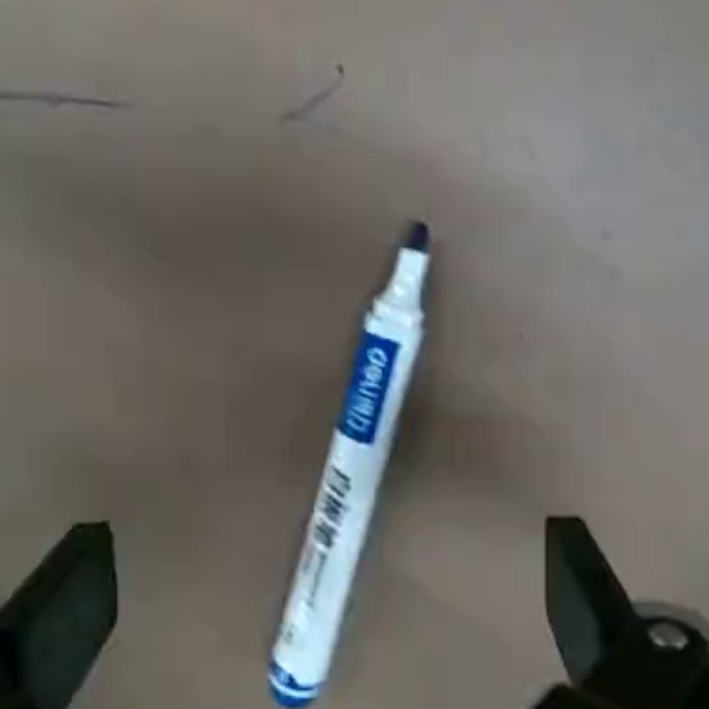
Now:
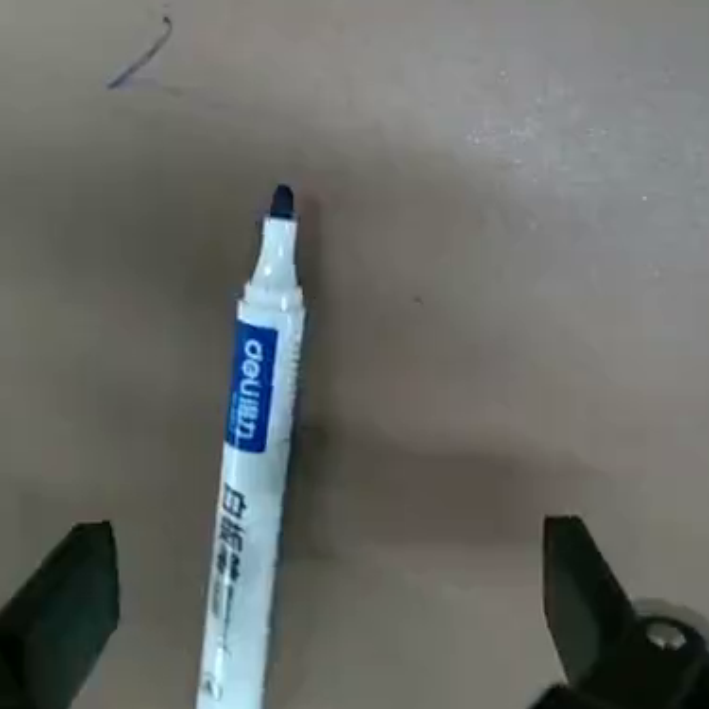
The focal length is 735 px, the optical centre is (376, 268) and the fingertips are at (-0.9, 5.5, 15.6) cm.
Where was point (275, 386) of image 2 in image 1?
[390, 390]
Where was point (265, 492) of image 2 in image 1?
[367, 478]
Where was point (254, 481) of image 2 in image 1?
[359, 467]
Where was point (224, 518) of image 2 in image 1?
[327, 494]
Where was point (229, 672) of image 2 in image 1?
[311, 625]
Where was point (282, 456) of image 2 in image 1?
[386, 449]
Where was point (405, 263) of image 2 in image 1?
[513, 301]
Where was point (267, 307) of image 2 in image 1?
[393, 323]
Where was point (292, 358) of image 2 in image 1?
[408, 368]
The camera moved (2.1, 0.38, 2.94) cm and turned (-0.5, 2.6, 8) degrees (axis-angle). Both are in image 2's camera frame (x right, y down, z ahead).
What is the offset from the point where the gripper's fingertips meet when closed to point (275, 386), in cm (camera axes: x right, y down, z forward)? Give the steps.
Same point in image 1: (390, 390)
Lens distortion: small
Corrected for the turn = (390, 390) rotated by (0.5, -2.6, -8) degrees = (373, 383)
Parallax in x = 373 - 275 = 98 px
Pixels from centre = 373 - 376 = -3 px
Depth = (focal length × move right - pixels from centre × move ahead) / parallax = (735 × 2.1 - (-3) × 2.94) / 98 = (1543.5 - (-8.82)) / 98 = 1552.32 / 98 = 15.8 cm
Right of the camera = (x - centre x) × depth / focal length = (275 - 376) × 15.8 / 735 = -2.2 cm
Down from the camera = (y - centre y) × depth / focal length = (386 - 268) × 15.8 / 735 = 2.5 cm
Offset = (right, down, depth) - fingertips = (-2.2, 2.5, 15.8) - (-0.9, 5.5, 15.6) = (-1.3, -3.0, 0.2) cm
Between the fingers? no
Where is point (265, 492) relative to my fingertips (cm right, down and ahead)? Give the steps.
Same point in image 1: (367, 478)
Lens distortion: small
Corrected for the turn = (367, 478) rotated by (0.5, -2.6, -8) degrees = (363, 473)
Parallax in x = 363 - 265 = 98 px
Pixels from centre = 363 - 376 = -13 px
Depth = (focal length × move right - pixels from centre × move ahead) / parallax = (735 × 2.1 - (-13) × 2.94) / 98 = (1543.5 - (-38.22)) / 98 = 1581.72 / 98 = 16.1 cm
Right of the camera = (x - centre x) × depth / focal length = (265 - 376) × 16.1 / 735 = -2.4 cm
Down from the camera = (y - centre y) × depth / focal length = (492 - 268) × 16.1 / 735 = 4.9 cm
Offset = (right, down, depth) - fingertips = (-2.4, 4.9, 16.1) - (-0.9, 5.5, 15.6) = (-1.5, -0.6, 0.5) cm
Between the fingers? maybe
